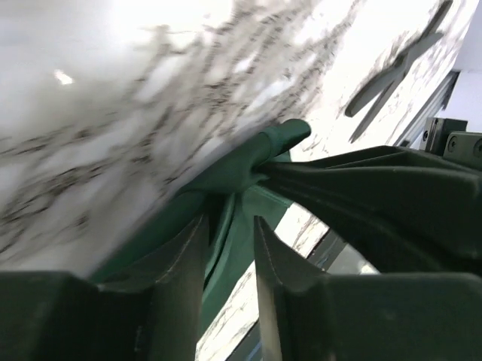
* **sideways offset of the marble @ [126, 94] from fingertips:** Left by 1.4 inches
* **remaining stroke from the gripper tips to the marble @ [126, 94]:** 0.4 inches
